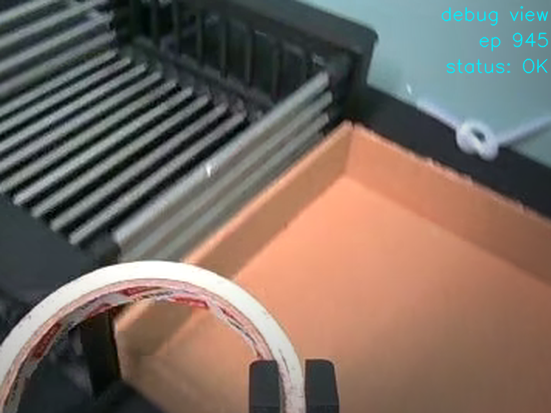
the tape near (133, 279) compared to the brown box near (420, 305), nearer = tape
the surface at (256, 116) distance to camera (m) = 0.429
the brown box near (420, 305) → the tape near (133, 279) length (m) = 0.189
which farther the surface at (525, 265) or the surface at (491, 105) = surface at (491, 105)
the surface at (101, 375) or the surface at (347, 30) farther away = surface at (347, 30)
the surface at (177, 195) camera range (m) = 0.272
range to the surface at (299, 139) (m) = 0.355
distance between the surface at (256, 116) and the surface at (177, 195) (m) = 0.171
